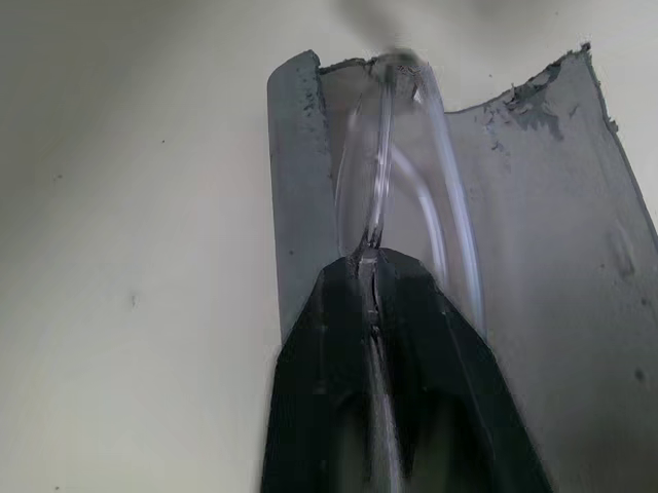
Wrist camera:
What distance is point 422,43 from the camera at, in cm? 17.5 cm
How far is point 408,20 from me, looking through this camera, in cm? 18.2 cm
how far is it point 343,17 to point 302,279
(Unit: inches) 5.4 in
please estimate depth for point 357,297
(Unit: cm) 7.5 cm
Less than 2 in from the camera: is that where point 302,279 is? no
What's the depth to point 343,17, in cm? 18.0 cm
